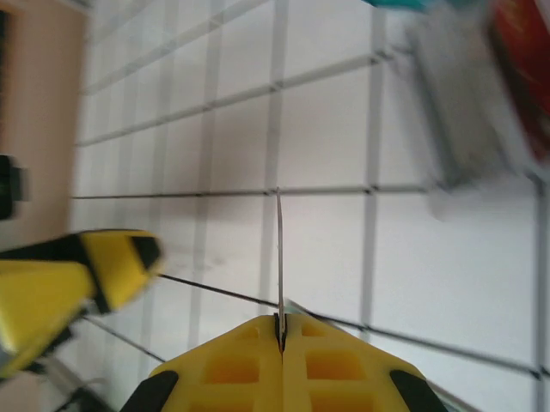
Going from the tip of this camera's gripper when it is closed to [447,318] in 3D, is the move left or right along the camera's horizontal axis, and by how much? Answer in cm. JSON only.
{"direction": "right", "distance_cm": 10.4}

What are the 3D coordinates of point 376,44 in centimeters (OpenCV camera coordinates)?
(7.7, -12.5, 25.3)

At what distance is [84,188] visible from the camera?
0.607m

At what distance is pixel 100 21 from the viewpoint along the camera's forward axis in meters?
0.625

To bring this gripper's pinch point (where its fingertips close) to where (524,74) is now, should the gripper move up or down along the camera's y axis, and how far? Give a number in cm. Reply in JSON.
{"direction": "up", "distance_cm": 10.0}

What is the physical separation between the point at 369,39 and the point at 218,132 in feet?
0.588

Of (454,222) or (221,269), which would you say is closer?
(454,222)

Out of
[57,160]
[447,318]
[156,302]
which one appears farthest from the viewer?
[57,160]

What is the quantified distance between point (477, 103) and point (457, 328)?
0.448ft

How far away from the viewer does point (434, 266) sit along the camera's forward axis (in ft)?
0.706

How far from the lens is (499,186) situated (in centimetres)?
19.5

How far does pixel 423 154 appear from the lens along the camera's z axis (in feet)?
0.736

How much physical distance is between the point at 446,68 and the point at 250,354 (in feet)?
0.731

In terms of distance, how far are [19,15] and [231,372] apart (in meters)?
0.849

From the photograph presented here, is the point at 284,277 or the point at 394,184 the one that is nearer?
the point at 394,184

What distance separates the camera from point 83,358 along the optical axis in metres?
0.556

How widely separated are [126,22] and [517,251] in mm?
616

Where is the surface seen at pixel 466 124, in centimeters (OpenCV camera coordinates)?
(11.8, -5.3, 20.7)

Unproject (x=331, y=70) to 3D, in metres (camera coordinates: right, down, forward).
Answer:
(0.047, -0.114, 0.278)

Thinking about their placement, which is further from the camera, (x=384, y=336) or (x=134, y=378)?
(x=134, y=378)

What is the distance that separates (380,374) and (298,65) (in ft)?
0.944

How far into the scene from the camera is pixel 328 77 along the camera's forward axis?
0.918ft

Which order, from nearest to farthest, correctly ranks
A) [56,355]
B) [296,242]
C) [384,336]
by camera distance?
[384,336] → [296,242] → [56,355]

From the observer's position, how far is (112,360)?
0.490 meters

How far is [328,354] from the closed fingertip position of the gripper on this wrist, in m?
0.024

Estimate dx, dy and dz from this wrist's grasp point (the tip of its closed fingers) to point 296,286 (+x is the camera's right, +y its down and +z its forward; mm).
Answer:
(16, 30, 191)

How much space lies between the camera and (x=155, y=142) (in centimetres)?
45.6
